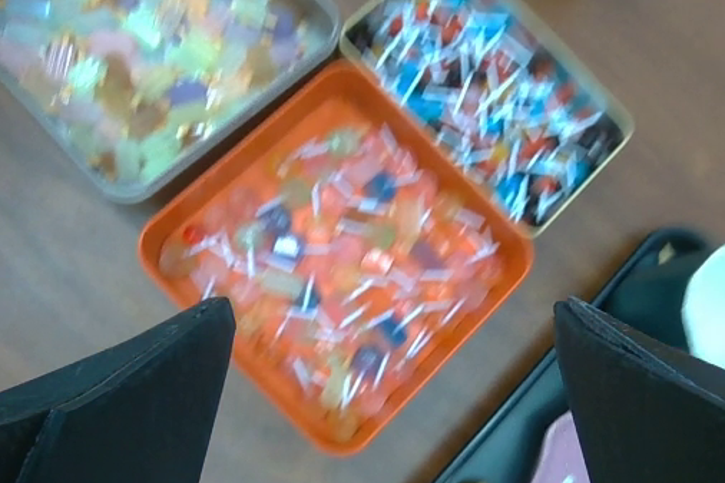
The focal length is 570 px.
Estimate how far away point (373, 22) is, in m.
0.39
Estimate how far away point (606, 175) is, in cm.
44.1
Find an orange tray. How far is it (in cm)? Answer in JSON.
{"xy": [340, 248], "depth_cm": 39.2}
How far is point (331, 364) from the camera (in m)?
0.38
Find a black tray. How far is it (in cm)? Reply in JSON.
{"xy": [462, 459], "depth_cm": 38.3}
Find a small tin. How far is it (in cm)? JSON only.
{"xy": [493, 82], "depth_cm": 41.6}
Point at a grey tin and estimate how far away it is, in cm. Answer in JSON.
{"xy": [139, 23], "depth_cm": 39.3}
